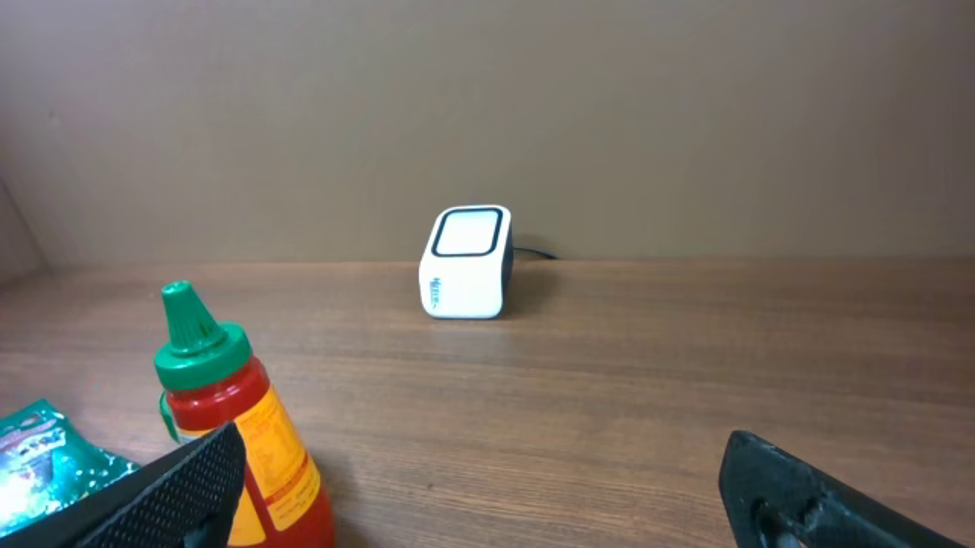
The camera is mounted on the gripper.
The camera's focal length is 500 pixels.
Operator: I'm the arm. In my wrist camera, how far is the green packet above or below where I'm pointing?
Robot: down 20.6 cm
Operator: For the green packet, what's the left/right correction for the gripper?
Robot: left 31.1 cm
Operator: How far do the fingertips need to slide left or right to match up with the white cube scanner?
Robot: left 1.8 cm
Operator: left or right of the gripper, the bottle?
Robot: left
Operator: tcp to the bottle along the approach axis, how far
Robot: 10.5 cm
